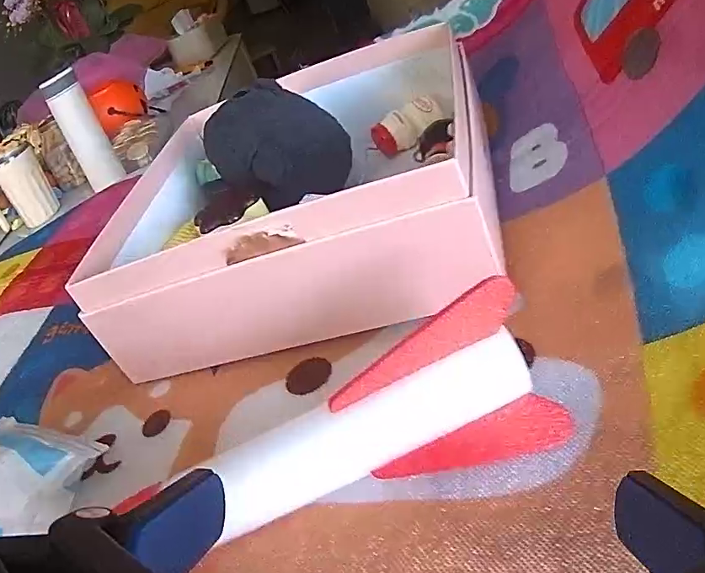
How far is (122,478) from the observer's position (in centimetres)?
25.9

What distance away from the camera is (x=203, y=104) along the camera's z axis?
1.23 meters

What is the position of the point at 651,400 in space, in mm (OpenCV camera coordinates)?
(99, 37, 190)

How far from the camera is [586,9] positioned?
0.31 m

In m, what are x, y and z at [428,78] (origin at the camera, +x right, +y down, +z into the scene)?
(0.046, -0.133, 0.384)

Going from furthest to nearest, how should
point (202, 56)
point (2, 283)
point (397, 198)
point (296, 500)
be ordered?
1. point (202, 56)
2. point (2, 283)
3. point (397, 198)
4. point (296, 500)

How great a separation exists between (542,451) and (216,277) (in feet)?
0.49

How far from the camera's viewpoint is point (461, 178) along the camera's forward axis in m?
0.22

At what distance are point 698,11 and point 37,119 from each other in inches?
54.01

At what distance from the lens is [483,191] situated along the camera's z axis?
0.25 meters

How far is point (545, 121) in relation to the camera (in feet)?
1.07

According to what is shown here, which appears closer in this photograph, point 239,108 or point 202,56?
point 239,108

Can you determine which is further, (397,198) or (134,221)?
(134,221)

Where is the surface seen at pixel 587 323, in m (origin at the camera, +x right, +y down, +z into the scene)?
(0.089, 0.014, 0.228)

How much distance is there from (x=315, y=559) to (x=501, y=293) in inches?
4.16

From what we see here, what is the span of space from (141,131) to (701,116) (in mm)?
1035

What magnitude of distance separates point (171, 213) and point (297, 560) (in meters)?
0.24

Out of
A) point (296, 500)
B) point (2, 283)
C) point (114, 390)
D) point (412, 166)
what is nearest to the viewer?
point (296, 500)

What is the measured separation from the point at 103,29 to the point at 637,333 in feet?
5.89

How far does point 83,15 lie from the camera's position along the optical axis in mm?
1594

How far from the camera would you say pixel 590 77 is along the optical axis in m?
0.30

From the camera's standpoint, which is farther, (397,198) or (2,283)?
(2,283)

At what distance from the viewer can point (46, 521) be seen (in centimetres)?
23.6
